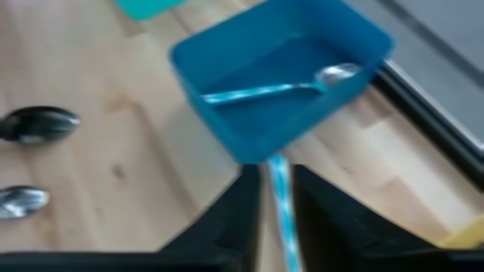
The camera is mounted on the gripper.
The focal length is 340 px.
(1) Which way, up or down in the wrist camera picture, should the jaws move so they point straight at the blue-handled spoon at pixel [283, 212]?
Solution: Down in the wrist-cam view.
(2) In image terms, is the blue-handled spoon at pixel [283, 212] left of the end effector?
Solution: nope
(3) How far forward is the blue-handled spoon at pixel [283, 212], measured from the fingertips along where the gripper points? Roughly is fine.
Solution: 14 centimetres in the pointing direction.
